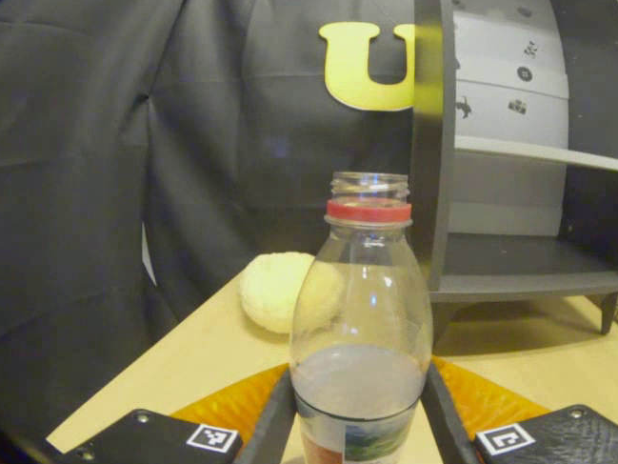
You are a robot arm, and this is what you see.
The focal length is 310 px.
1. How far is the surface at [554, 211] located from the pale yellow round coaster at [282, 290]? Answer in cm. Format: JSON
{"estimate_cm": 60.7}
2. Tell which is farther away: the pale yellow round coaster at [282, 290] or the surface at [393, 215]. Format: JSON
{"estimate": "pale yellow round coaster at [282, 290]"}
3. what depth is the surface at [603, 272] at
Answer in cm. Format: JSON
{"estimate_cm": 31.1}
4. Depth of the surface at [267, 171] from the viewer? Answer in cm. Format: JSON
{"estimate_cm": 74.5}
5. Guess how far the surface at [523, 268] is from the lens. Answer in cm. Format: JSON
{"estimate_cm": 37.7}
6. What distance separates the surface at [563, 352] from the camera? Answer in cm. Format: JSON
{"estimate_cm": 33.1}
